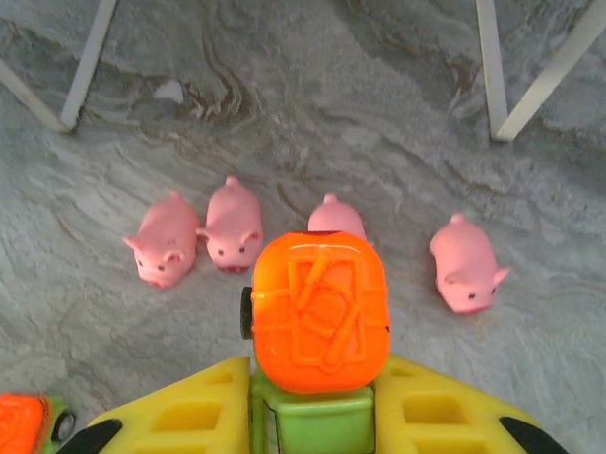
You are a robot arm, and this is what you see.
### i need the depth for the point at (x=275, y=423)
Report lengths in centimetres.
7 centimetres

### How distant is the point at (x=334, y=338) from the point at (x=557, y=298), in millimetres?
194 millimetres

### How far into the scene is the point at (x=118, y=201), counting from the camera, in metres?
0.24 metres

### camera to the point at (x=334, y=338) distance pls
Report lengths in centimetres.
6 centimetres

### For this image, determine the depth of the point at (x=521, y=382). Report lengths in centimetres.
19 centimetres

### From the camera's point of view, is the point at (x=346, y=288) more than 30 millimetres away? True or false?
true

